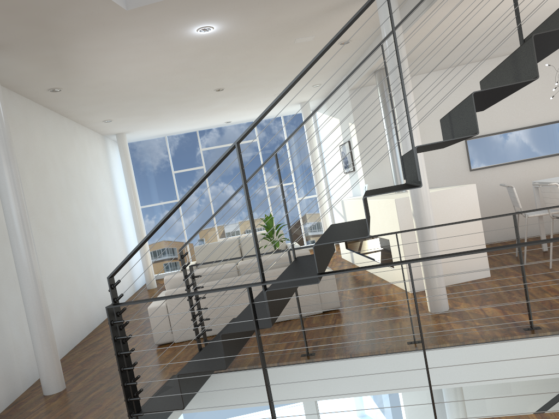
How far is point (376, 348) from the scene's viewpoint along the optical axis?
120 inches

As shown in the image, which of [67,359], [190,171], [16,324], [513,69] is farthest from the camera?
[190,171]

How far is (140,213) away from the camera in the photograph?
737 centimetres

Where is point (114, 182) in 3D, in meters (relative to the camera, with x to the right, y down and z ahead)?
(-2.51, -0.61, 7.38)

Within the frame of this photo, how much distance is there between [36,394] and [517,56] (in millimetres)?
3589

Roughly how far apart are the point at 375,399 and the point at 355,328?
774 millimetres

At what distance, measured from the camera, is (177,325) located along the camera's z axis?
13.3 feet

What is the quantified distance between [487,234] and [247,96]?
351cm

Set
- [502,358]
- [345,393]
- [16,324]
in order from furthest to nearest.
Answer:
[16,324] > [345,393] > [502,358]

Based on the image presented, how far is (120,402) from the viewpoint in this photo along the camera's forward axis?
116 inches

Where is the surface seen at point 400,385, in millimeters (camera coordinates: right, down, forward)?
(748, 1011, 2995)

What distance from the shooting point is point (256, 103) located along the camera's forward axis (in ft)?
22.8

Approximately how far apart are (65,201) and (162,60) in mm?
1930

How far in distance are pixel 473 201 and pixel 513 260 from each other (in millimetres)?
971

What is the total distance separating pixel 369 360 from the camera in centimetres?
302

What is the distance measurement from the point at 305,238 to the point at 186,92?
3920 millimetres

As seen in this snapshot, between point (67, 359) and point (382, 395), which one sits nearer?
point (382, 395)

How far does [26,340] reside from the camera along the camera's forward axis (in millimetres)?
3691

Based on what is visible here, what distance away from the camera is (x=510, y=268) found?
14.8 ft

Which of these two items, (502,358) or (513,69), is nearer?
(513,69)

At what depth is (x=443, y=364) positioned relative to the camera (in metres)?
2.93

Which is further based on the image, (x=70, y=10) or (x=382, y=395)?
(x=382, y=395)

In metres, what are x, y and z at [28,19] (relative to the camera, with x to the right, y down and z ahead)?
(-1.54, -1.24, 2.97)
